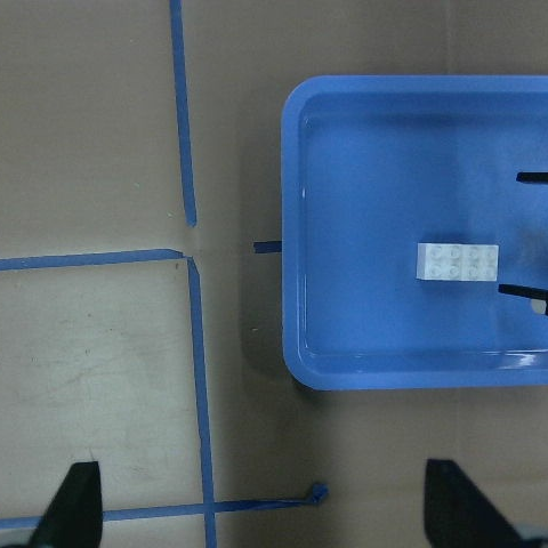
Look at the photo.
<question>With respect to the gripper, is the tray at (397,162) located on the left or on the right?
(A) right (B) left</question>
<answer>(A)</answer>
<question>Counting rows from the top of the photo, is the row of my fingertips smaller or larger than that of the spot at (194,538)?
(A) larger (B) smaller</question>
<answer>(B)</answer>
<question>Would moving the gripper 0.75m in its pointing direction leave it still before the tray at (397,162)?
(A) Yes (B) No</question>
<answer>(B)</answer>
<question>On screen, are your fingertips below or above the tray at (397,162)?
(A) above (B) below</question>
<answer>(B)</answer>
